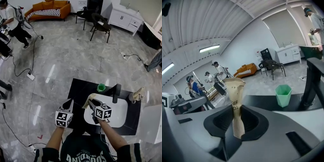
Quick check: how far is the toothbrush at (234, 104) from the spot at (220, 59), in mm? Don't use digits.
Four thousand five hundred forty-three millimetres.
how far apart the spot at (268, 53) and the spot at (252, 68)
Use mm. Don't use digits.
One thousand one hundred fifty-four millimetres.
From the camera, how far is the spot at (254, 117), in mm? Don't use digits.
Seventy-eight millimetres.
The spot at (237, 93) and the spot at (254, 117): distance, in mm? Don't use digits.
Sixty millimetres.
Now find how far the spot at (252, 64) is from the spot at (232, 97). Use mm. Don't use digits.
Three thousand one hundred four millimetres.
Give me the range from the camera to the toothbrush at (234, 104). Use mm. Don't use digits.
Ninety-four millimetres.
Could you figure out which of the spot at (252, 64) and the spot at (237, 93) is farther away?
The spot at (252, 64).
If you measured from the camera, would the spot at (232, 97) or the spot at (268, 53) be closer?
The spot at (232, 97).
